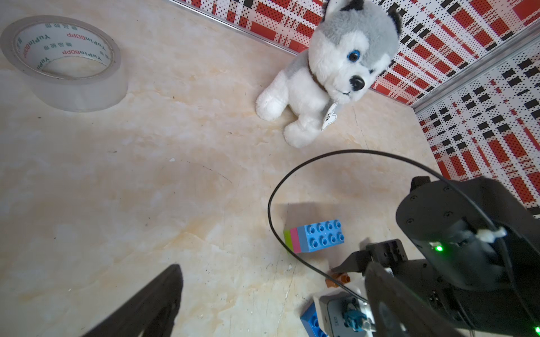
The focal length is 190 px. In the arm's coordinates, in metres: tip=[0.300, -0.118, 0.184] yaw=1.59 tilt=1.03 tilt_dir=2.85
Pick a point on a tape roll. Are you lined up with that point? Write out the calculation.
Tape roll: pixel (76, 35)
Where the gripper would land, going straight down: (209, 274)
Error right in the picture ≈ -0.205 m
Error up in the picture ≈ 0.247 m
Picture right, in the arm's axes = (cos(yaw), sin(yaw)) = (cos(1.59), sin(1.59)) = (-0.019, 1.000)
Picture up, in the arm's axes = (-sin(yaw), cos(yaw)) = (-1.000, -0.019)
Move = error right * picture right + error up * picture up = -0.205 * (-0.019, 1.000) + 0.247 * (-1.000, -0.019) = (-0.243, -0.210) m
Target = tip + move = (0.300, -0.118) + (-0.243, -0.210) = (0.057, -0.328) m
Length of the move = sqrt((-0.243)^2 + (-0.210)^2) = 0.321 m
Lined up (within 0.02 m)? 0.321 >= 0.02, so no
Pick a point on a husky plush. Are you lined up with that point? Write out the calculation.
Husky plush: pixel (329, 76)
Where the gripper would land, going straight down: (209, 274)
Error right in the picture ≈ 0.100 m
Error up in the picture ≈ 0.224 m
Picture right, in the arm's axes = (cos(yaw), sin(yaw)) = (cos(1.59), sin(1.59)) = (-0.019, 1.000)
Picture up, in the arm's axes = (-sin(yaw), cos(yaw)) = (-1.000, -0.019)
Move = error right * picture right + error up * picture up = 0.100 * (-0.019, 1.000) + 0.224 * (-1.000, -0.019) = (-0.226, 0.096) m
Target = tip + move = (0.300, -0.118) + (-0.226, 0.096) = (0.074, -0.022) m
Length of the move = sqrt((-0.226)^2 + 0.096^2) = 0.246 m
Lined up (within 0.02 m)? 0.246 >= 0.02, so no
